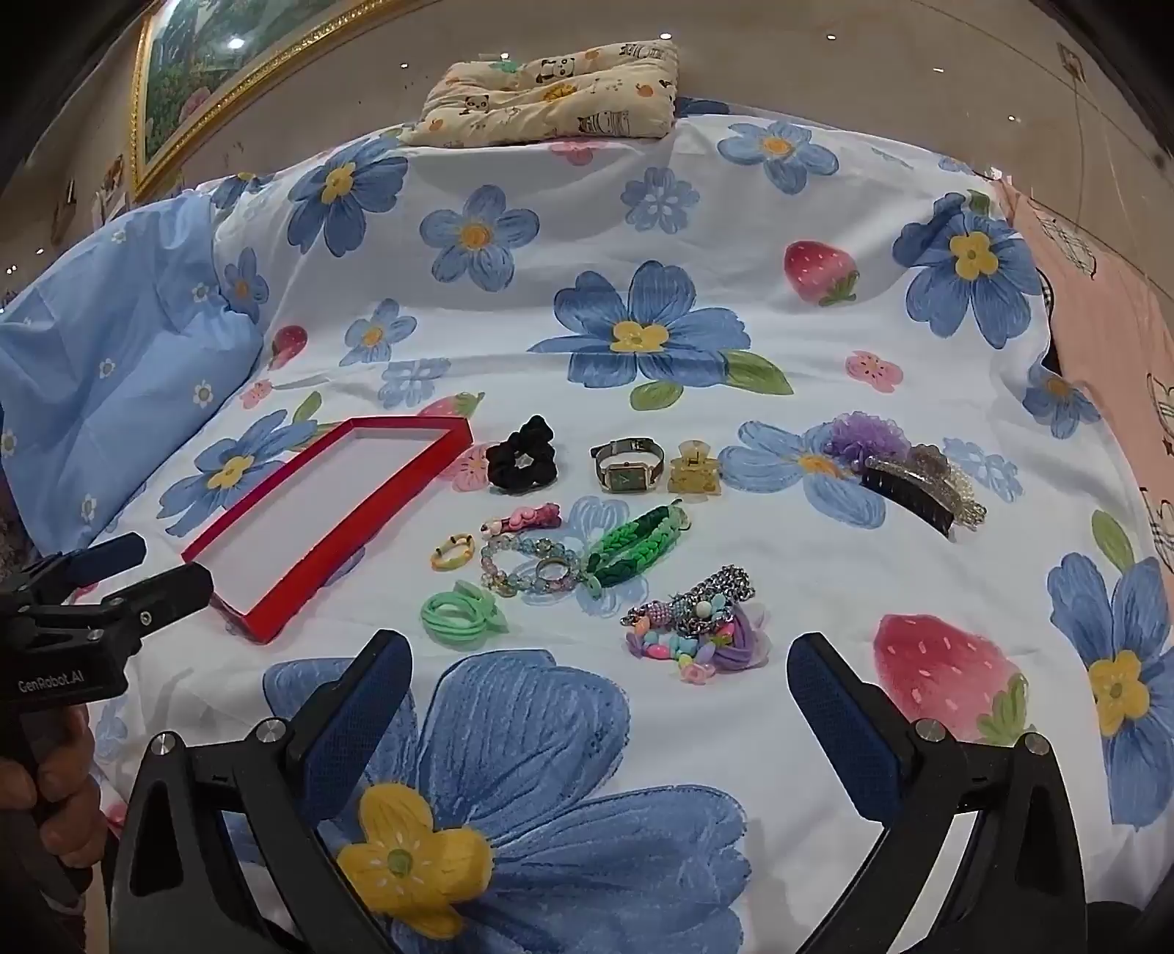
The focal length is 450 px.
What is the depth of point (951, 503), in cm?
26.4
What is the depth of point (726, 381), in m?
0.49
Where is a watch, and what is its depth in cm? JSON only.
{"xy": [629, 475], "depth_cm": 34.7}
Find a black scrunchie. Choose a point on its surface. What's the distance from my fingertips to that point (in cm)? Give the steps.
Where the fingertips would meet: pixel (599, 628), depth ~ 12.9 cm
Black scrunchie: pixel (532, 442), depth ~ 38.4 cm
Ahead = object depth - fingertip depth = 38.4 - 12.9 = 25.5 cm
Right of the fingertips ~ -5.6 cm
Down from the fingertips ~ -8.9 cm
Distance = sqrt(ahead**2 + right**2 + down**2) = sqrt(25.5**2 + (-5.6)**2 + (-8.9)**2) = 27.6 cm
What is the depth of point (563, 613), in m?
0.27
